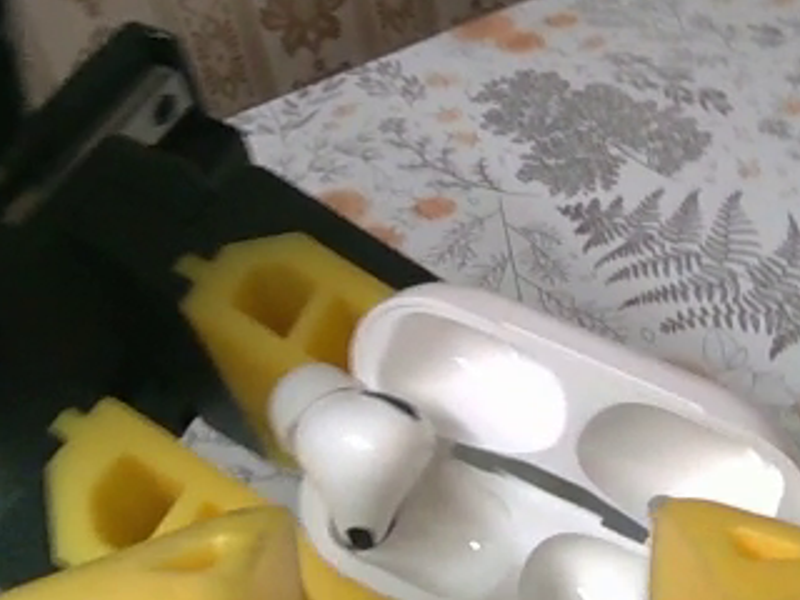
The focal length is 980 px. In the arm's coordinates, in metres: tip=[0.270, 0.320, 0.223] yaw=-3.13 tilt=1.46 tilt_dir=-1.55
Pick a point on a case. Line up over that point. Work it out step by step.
Case: at (658, 441)
Spot straight below the gripper: below the picture
Error right in the picture ≈ 0.020 m
Error up in the picture ≈ 0.023 m
Picture right, in the arm's axes = (cos(yaw), sin(yaw)) = (cos(-3.13), sin(-3.13)) = (-1.000, -0.012)
Picture up, in the arm's axes = (-sin(yaw), cos(yaw)) = (0.012, -1.000)
Move = error right · picture right + error up · picture up = 0.020 · (-1.000, -0.012) + 0.023 · (0.012, -1.000) = (-0.020, -0.023) m
Target = tip + move = (0.270, 0.320) + (-0.020, -0.023) = (0.250, 0.297) m
Length of the move = √((-0.020)² + (-0.023)²) = 0.030 m
Already lined up (within 0.02 m)? 0.030 ≥ 0.02, so no
